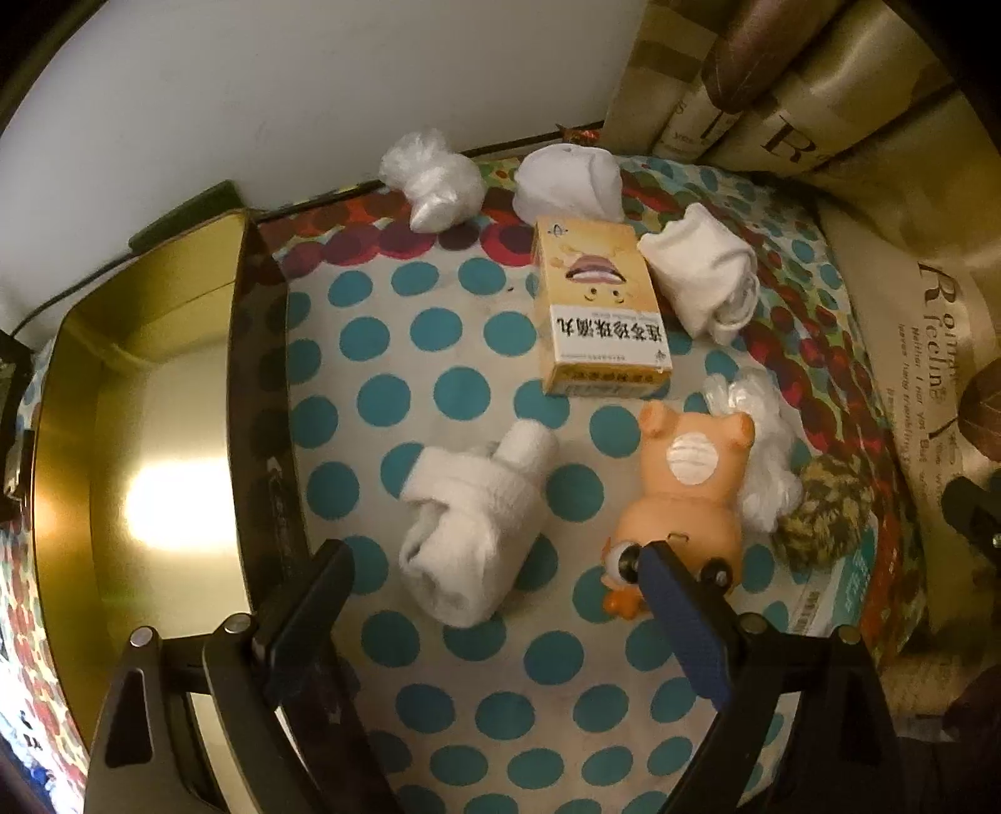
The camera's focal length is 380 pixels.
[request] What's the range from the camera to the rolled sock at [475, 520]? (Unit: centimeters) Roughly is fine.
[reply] About 11 cm.
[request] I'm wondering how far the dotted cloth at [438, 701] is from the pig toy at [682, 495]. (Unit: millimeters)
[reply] About 122 mm.
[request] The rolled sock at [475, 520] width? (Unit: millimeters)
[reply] About 42 mm.
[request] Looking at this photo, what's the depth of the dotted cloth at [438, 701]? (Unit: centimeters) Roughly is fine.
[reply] About 12 cm.
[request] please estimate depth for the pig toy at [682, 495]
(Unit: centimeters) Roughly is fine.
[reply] About 12 cm.
